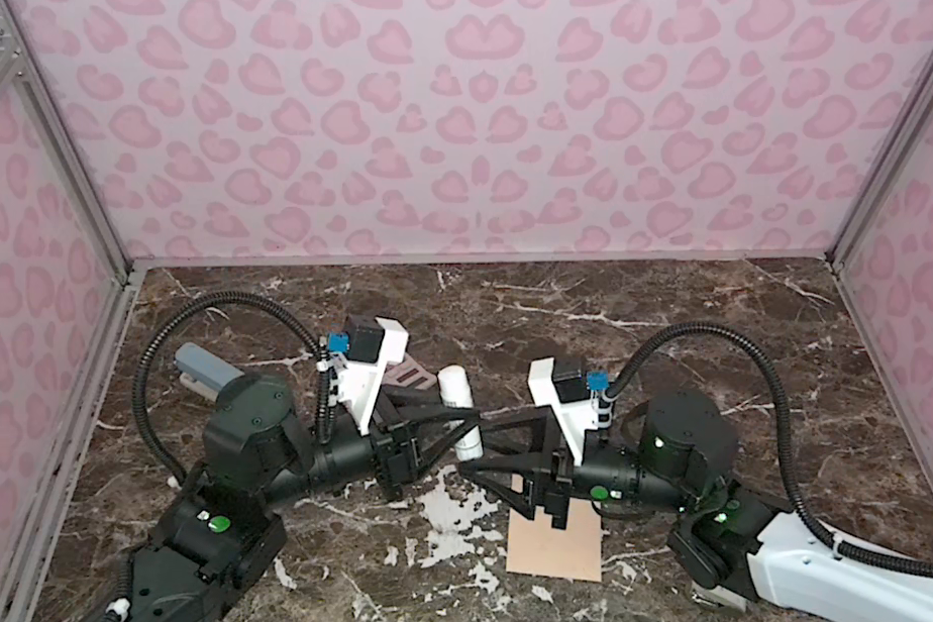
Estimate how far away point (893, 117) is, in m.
1.072
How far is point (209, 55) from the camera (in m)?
1.000
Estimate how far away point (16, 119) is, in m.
1.000
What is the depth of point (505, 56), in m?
1.001
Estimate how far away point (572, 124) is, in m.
1.086
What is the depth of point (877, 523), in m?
0.936
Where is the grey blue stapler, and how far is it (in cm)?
(204, 373), 103.0 cm
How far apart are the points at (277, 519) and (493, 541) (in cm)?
41.2
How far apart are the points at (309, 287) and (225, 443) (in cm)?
68.6
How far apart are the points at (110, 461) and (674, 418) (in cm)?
75.2
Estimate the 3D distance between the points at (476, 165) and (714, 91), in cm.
34.7
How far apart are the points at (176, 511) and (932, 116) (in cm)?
107.3
